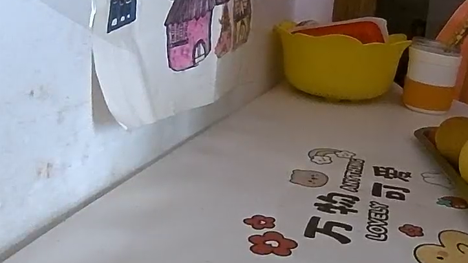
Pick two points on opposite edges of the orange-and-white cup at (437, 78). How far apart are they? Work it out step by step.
Actual size ≈ 7.7 cm
Edge pixels: (406, 72), (456, 82)
Size in the image = √((456 − 406)² + (82 − 72)²) = 51 px
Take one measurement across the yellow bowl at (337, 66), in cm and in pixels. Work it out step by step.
Actual size ≈ 16.7 cm
Edge pixels: (283, 57), (396, 70)
Size in the image = √((396 − 283)² + (70 − 57)²) = 114 px
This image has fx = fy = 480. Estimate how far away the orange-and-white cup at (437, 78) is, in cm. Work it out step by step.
Distance = focal length × actual size / size in the image = 480 × 7.7 / 51 = 72.5 cm
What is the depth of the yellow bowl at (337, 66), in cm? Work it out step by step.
Distance = focal length × actual size / size in the image = 480 × 16.7 / 114 = 70.3 cm
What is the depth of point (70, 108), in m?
0.291
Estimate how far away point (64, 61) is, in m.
0.276
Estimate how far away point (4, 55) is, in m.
0.223
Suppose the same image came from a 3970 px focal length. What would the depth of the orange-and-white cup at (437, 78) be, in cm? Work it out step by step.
Distance = focal length × actual size / size in the image = 3970 × 7.7 / 51 = 599.4 cm
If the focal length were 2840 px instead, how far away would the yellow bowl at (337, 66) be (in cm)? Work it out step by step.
Distance = focal length × actual size / size in the image = 2840 × 16.7 / 114 = 416.0 cm
